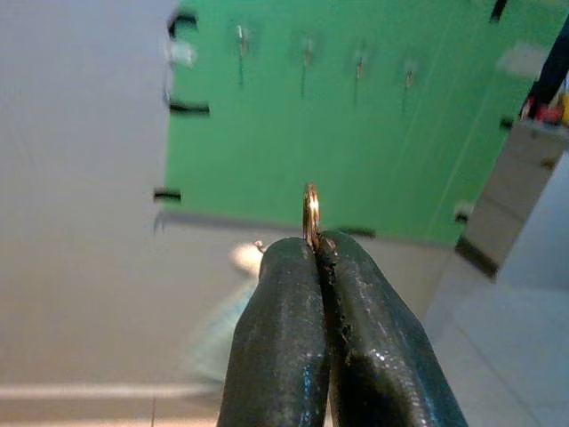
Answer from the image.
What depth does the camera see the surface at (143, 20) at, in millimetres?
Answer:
Estimated at 501 mm.
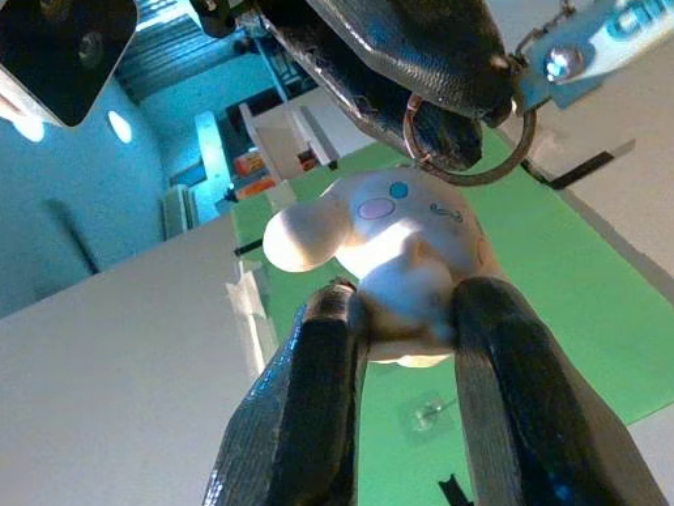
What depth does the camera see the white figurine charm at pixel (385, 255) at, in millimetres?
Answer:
Estimated at 105 mm.
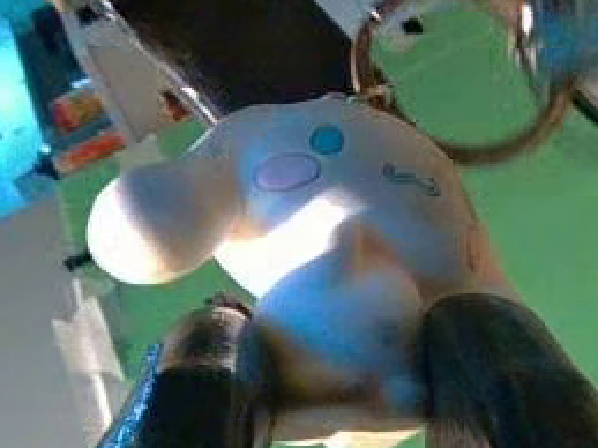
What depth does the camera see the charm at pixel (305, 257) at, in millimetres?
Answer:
Estimated at 109 mm.
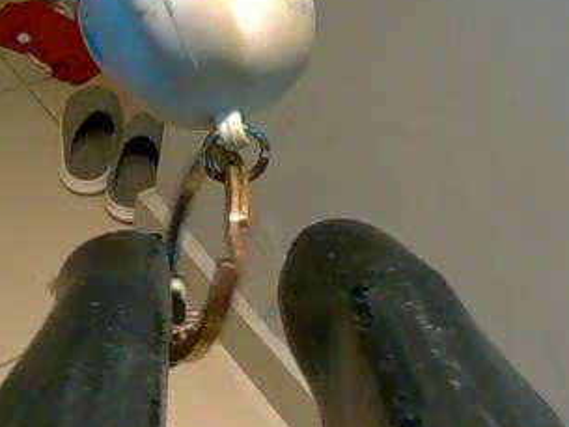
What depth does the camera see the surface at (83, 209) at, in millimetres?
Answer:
Estimated at 1125 mm.
